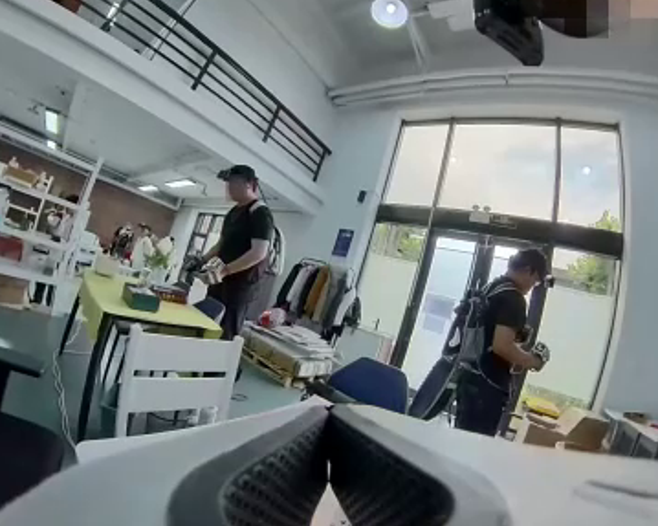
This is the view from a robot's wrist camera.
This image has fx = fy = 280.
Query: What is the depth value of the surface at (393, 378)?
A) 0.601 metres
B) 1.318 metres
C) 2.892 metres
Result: B)
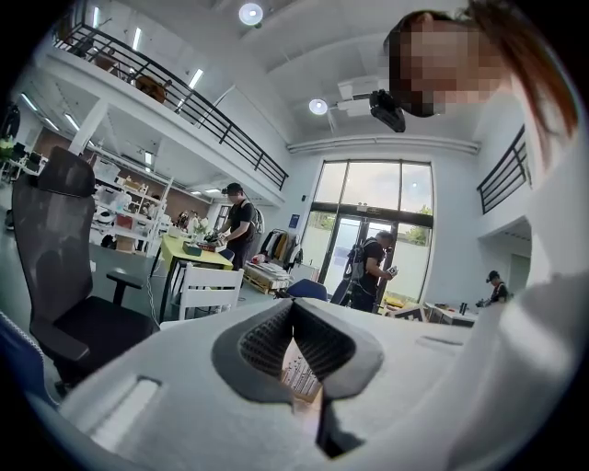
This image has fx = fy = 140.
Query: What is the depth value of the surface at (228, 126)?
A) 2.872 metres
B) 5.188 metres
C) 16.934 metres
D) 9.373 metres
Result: A)
